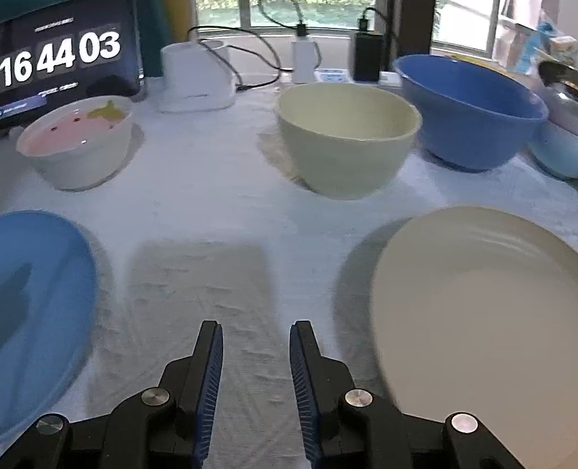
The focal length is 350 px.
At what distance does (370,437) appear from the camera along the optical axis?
0.212 ft

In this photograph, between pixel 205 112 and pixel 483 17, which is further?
pixel 483 17

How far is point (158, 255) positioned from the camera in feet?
0.764

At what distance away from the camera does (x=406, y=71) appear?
32.3 centimetres

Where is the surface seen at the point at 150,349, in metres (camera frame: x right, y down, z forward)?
(-0.077, 0.066, 0.180)

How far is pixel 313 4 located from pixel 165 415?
2.096 meters

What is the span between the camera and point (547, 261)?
0.208m

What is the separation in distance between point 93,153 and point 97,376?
178 millimetres

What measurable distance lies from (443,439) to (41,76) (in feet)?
1.791

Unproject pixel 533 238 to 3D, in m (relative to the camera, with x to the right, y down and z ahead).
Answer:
(0.181, 0.002, 0.214)

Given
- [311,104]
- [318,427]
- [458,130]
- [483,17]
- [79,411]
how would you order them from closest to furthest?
[318,427] < [79,411] < [458,130] < [311,104] < [483,17]

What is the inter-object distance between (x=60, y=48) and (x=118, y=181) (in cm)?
26.7

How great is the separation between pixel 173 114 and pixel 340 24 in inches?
70.63

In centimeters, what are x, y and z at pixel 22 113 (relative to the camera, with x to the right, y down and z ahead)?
(-36.4, -17.2, 36.3)

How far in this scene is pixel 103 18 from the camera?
0.369 metres

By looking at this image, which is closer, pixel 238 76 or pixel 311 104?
pixel 311 104

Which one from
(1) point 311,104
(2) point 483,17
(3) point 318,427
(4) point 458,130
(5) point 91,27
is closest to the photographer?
(3) point 318,427

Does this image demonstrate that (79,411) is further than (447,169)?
No

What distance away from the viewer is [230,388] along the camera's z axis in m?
0.168

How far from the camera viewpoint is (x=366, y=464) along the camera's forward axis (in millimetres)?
58

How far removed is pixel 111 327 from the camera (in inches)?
7.41

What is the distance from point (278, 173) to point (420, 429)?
0.259 m

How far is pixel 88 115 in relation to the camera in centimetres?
31.4
